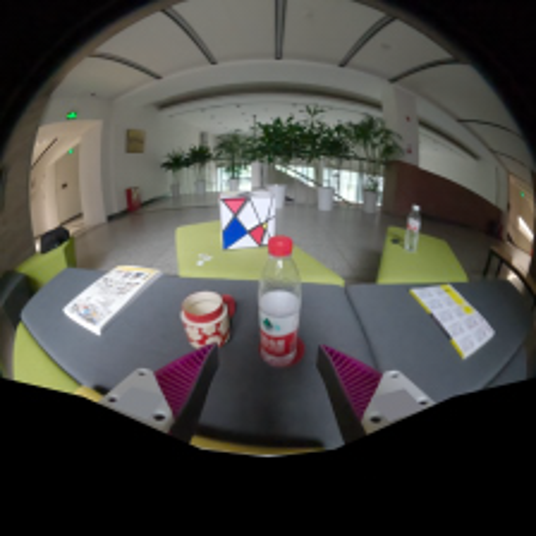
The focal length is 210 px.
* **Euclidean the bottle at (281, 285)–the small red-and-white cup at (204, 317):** 0.16 metres
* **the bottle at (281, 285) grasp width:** 0.06 metres
